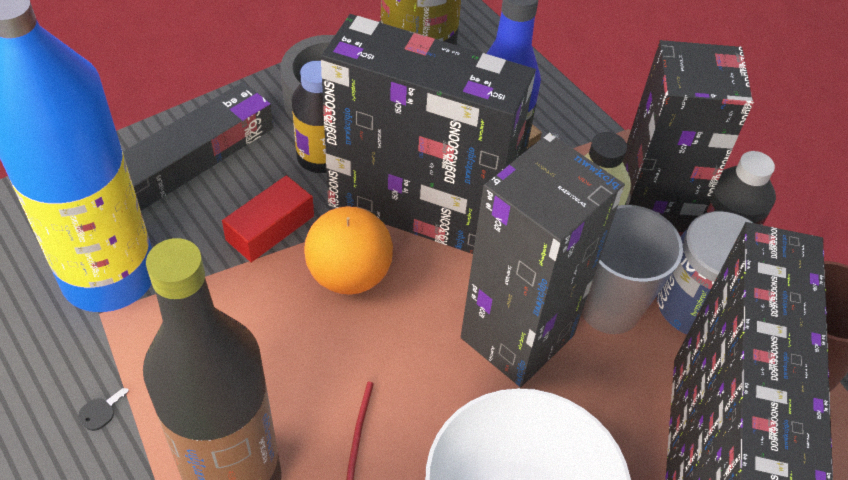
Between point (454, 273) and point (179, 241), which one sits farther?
point (454, 273)

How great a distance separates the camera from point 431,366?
0.835m

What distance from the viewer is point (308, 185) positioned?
3.132 feet

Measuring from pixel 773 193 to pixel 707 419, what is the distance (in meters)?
0.271

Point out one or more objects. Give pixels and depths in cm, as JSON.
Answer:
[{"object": "box", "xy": [536, 255], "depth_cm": 68.7}]

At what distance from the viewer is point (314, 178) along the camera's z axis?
0.961 metres

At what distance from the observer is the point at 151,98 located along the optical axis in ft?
6.608

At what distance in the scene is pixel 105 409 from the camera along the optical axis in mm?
791

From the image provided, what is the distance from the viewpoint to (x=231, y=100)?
96.9 centimetres

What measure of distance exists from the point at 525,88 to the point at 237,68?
1.425 meters

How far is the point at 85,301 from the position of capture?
83.9 cm

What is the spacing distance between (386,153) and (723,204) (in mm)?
309

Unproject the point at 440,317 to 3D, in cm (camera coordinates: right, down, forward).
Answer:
(1.5, 7.1, 86.6)

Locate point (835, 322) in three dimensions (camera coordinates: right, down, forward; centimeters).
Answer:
(37.2, 7.4, 85.1)

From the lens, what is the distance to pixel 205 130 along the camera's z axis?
94.2cm

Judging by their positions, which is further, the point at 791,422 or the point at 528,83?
the point at 528,83

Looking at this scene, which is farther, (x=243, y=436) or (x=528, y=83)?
(x=528, y=83)

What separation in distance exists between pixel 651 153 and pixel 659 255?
0.090m
